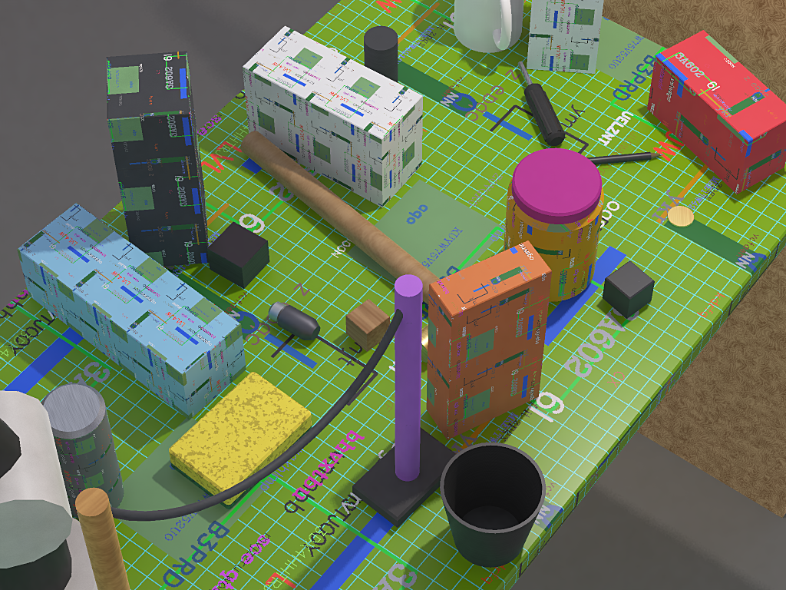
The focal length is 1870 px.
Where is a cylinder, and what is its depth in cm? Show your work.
Position in the image: (381, 51)
Opposite edges: (381, 26), (381, 74)
Apparent size = 74 - 26 = 48 px
Actual size ≈ 4.6 cm
Depth = focal length × actual size / apparent size = 1870 × 4.6 / 48 = 179.2 cm
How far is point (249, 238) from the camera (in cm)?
171.8
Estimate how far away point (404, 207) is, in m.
1.781
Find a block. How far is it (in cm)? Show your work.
Position in the image: (238, 255)
Opposite edges: (214, 241), (262, 268)
Apparent size = √((262 - 214)² + (268 - 241)²) = 55 px
Actual size ≈ 5.1 cm
Depth = focal length × actual size / apparent size = 1870 × 5.1 / 55 = 173.4 cm
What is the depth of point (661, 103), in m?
1.828
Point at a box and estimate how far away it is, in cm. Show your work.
Position in the image: (335, 115)
Opposite edges: (243, 66), (421, 161)
Apparent size = √((421 - 243)² + (161 - 66)²) = 202 px
Actual size ≈ 19.3 cm
Depth = focal length × actual size / apparent size = 1870 × 19.3 / 202 = 178.7 cm
